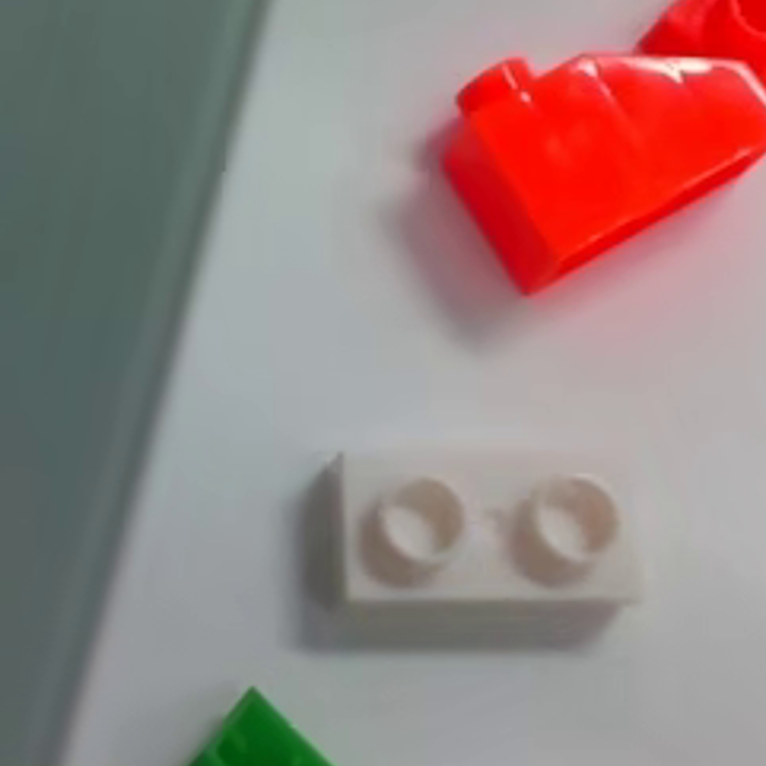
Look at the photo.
To shift a digital zoom from framing the white block at <478, 541> to framing the red block at <605, 154>, which horizontal direction must the view pan in the image, right or left?
[A] right [B] left
A

Imagine a barrier running down the left edge of the frame. Which would be nearer to it sideways, the white block at <478, 541> or the red block at <605, 154>?
[A] the white block [B] the red block
A

